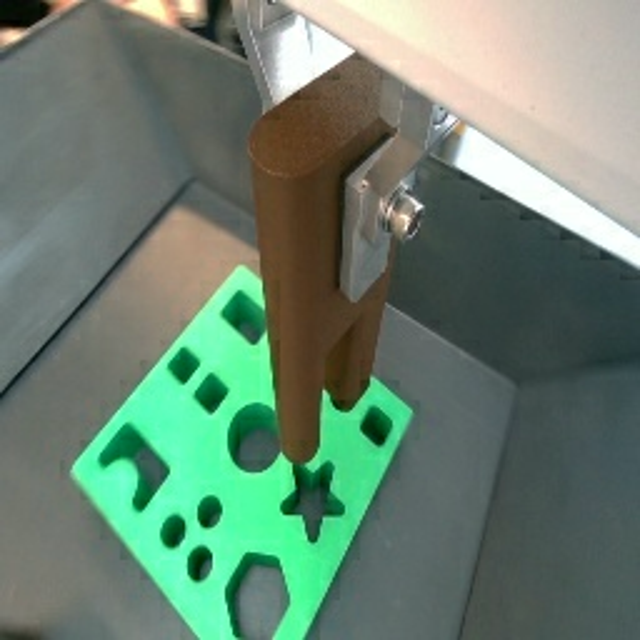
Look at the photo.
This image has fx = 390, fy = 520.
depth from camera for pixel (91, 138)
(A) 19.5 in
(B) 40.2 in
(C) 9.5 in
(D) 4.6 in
A
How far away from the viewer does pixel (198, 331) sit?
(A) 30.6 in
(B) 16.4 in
B
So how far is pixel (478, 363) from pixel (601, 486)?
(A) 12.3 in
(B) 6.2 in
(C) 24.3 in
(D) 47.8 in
B
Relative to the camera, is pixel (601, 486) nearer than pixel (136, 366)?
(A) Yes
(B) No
A
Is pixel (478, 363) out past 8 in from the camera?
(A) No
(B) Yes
B
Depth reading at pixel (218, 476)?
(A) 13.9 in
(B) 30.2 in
A
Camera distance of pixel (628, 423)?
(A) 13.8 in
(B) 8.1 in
A
